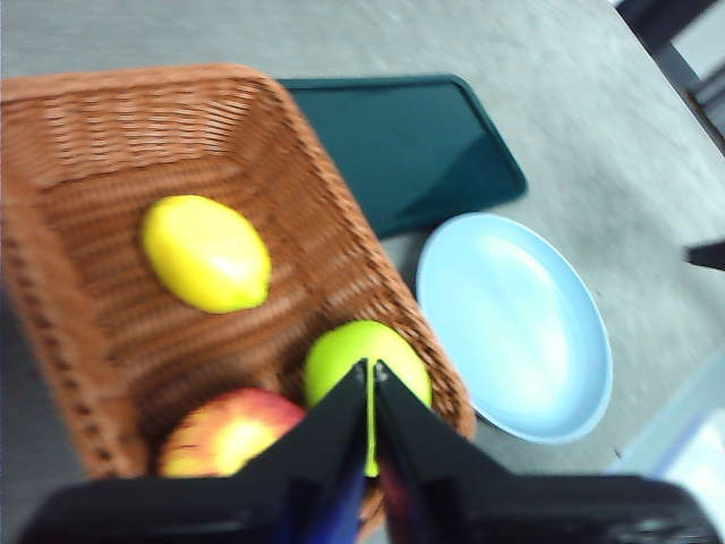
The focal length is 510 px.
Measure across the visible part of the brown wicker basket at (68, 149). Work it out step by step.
Actual size: about 20.0 cm
Opposite edges: (7, 285), (377, 241)
Apparent size = sqrt((377 - 7)^2 + (285 - 241)^2) = 373 px
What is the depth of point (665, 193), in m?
0.702
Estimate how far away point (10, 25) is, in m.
0.353
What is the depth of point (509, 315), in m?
0.458
